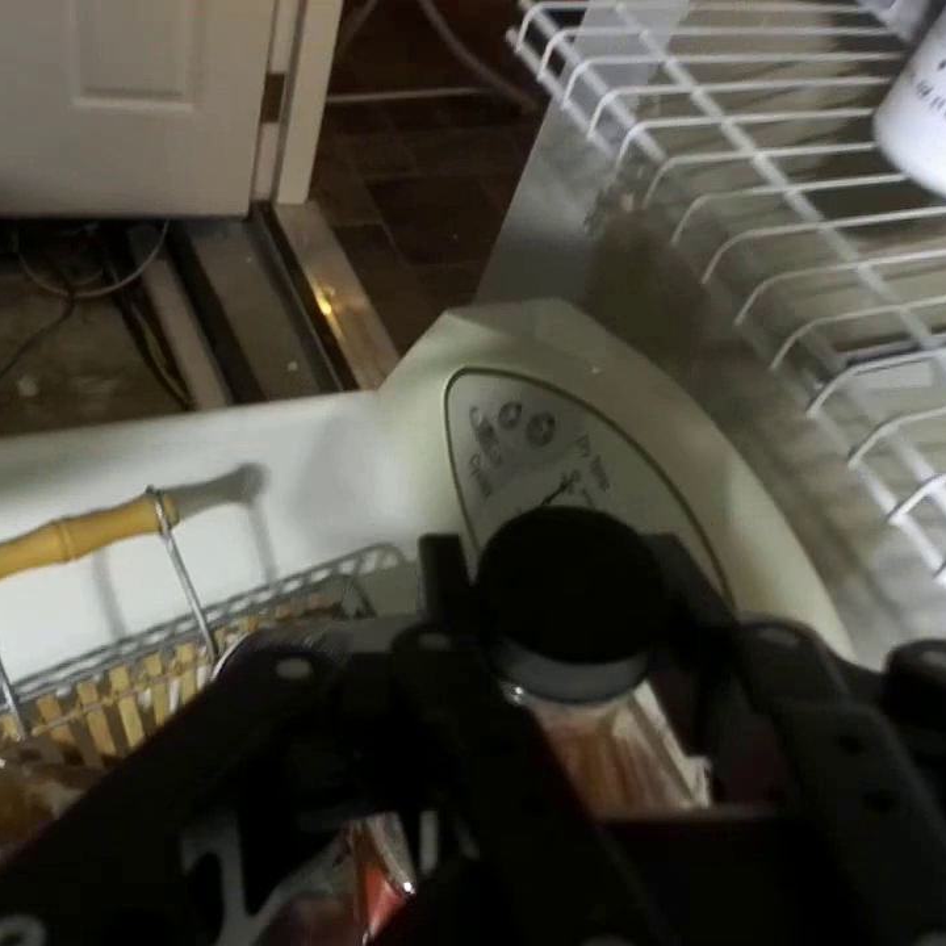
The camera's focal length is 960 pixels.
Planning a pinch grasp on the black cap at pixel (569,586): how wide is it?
approx. 2.8 centimeters
